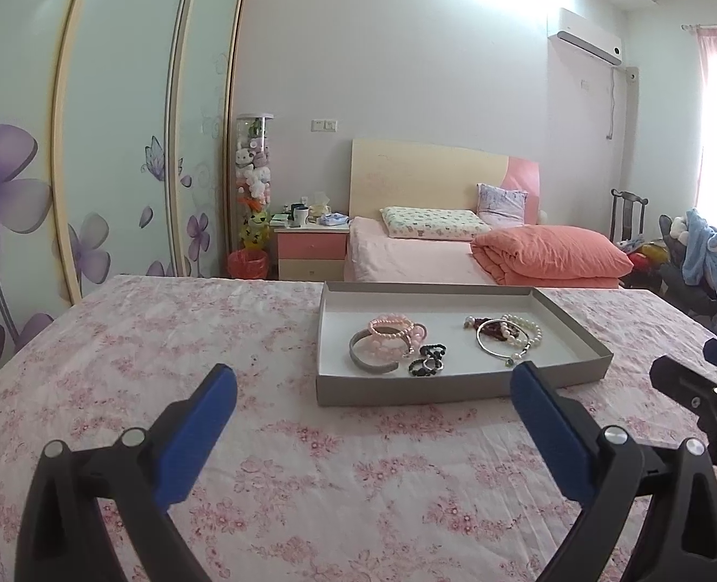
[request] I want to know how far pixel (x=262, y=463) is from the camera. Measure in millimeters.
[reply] 217 millimeters
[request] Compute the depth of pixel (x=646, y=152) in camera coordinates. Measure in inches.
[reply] 76.8 inches
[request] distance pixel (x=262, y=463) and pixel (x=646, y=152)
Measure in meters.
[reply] 3.467 meters
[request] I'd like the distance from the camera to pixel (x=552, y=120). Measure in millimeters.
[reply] 2139 millimeters
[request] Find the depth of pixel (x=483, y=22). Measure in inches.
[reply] 70.9 inches
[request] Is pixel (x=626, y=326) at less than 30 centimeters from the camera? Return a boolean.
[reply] False
